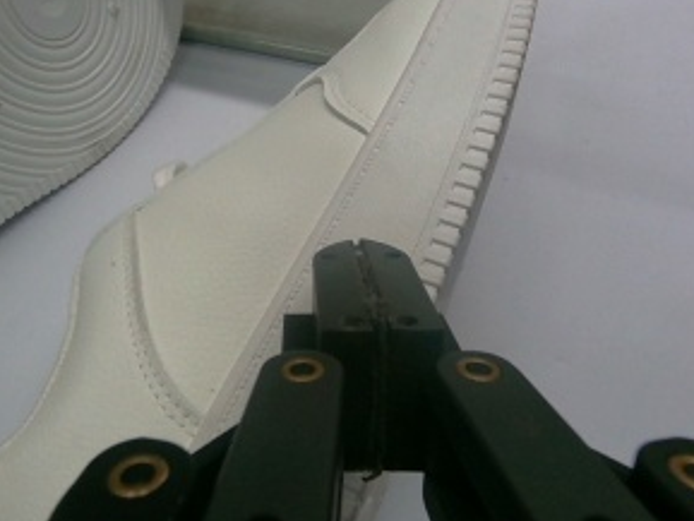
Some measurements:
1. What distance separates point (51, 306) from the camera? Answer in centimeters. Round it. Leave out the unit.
22
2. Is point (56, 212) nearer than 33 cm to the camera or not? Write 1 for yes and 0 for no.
1
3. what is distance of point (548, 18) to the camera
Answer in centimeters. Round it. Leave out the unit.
32
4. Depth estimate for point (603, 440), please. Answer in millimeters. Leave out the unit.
188
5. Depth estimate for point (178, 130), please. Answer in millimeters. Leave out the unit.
277
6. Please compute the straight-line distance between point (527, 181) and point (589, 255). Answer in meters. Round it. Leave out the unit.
0.05
